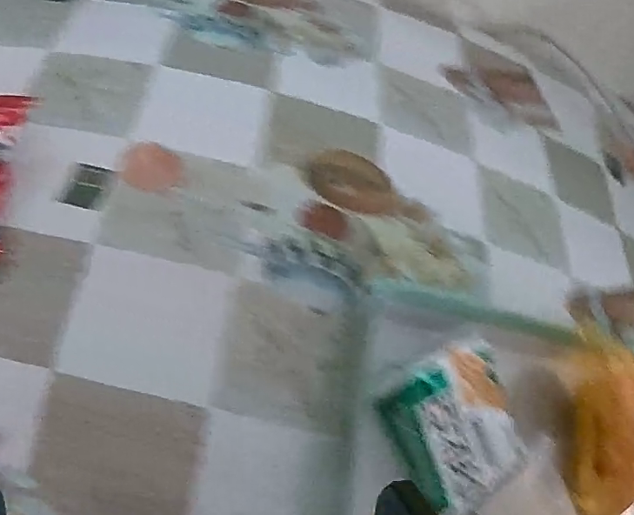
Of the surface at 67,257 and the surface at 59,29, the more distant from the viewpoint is the surface at 59,29.
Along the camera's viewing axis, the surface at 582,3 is 376 millimeters out.
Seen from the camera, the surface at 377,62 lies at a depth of 344 millimeters.
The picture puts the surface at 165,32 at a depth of 302 millimeters.
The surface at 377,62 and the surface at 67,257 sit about 239 millimeters from each other.
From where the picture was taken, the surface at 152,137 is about 258 millimeters away.
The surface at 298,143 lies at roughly 285 millimeters from the camera.
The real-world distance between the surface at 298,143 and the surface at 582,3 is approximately 303 millimeters.
